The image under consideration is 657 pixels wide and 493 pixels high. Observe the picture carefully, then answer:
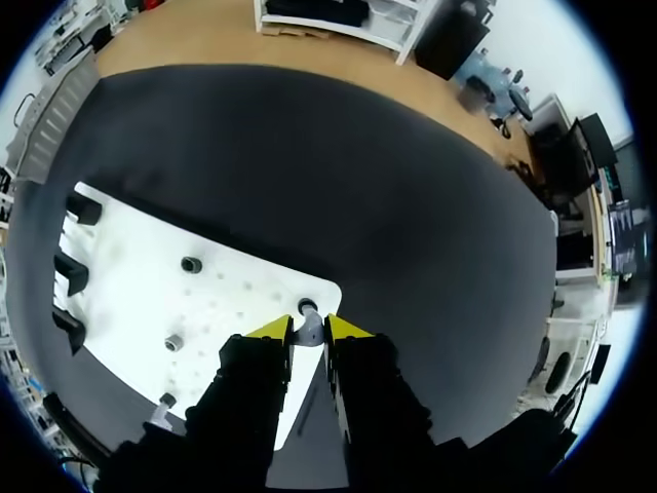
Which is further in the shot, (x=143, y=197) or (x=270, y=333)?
(x=143, y=197)

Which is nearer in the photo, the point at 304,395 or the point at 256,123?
the point at 304,395

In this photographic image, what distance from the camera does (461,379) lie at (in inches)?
5.85

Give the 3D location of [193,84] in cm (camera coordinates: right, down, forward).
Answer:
(-12.9, -16.3, 15.8)

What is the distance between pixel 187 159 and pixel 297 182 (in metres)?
0.095

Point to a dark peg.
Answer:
(306,304)

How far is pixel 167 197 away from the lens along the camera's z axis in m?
0.141

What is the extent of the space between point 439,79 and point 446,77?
80 mm

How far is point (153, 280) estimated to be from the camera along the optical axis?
0.411 ft

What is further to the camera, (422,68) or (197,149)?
(422,68)

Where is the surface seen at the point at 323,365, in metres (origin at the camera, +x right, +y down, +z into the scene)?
(0.006, 0.091, 0.139)

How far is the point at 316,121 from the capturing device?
16.4 centimetres

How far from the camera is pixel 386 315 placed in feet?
0.488

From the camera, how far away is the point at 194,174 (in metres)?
0.146

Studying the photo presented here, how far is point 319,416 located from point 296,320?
0.090 m

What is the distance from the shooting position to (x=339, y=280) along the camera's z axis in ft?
0.487

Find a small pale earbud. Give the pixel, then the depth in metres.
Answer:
[306, 333], 0.101 metres

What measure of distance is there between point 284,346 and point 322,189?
0.362 feet

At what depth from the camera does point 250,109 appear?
0.159 metres
